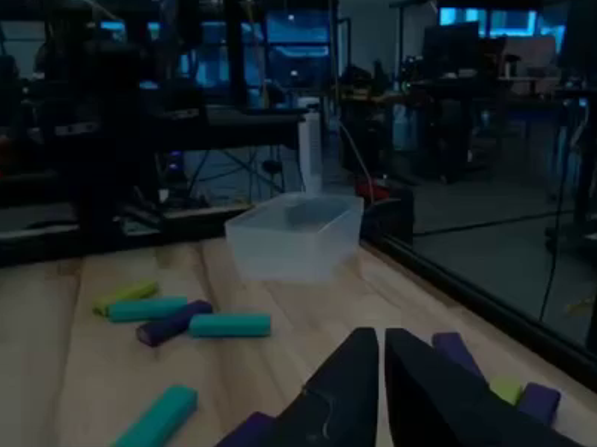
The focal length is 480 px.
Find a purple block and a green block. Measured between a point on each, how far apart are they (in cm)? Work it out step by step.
Purple block: pixel (162, 328), depth ~ 45.5 cm
Green block: pixel (208, 324), depth ~ 46.0 cm
Offset across the image ~ 4.3 cm
Depth offset = 46.0 - 45.5 = 0.5 cm
Straight-line distance = sqrt(offset across the image**2 + depth offset**2) = sqrt(4.3**2 + 0.5**2) = 4.3 cm
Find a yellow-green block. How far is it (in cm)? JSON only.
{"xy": [143, 290], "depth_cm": 55.5}
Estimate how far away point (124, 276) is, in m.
0.611
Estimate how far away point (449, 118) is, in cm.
459.3
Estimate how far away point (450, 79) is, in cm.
465.9
